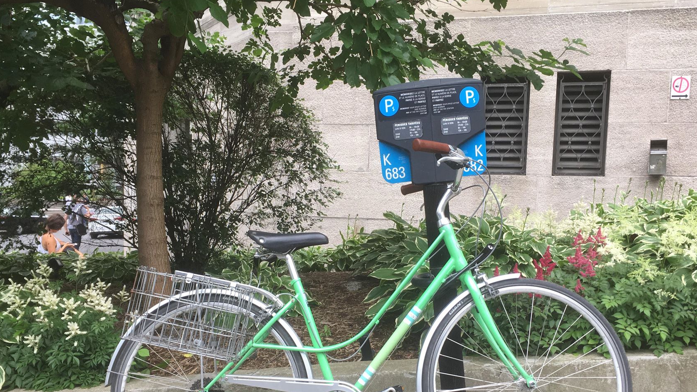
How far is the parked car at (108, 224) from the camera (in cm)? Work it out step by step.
Opposite edges: (88, 224), (122, 224)
Physical size ~ 28.9 cm
Size in pixels = 122 - 88 = 34 px
Focal length ~ 680 px
Distance = focal length * physical size / size in pixels = 680 * 28.9 / 34 = 578.0 cm
